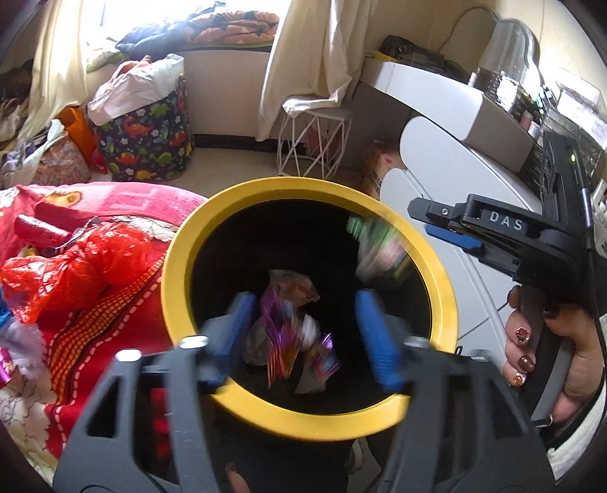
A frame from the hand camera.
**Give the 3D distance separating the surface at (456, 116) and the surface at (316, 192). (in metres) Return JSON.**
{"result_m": 0.453}

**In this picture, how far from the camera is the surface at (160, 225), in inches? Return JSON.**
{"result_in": 8.2}

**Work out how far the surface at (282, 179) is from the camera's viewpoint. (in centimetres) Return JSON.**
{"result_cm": 26.8}

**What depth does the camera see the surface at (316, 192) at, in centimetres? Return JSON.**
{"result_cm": 27.7}

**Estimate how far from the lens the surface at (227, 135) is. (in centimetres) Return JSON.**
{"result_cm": 127.1}

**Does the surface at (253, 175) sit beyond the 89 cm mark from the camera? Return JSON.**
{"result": true}

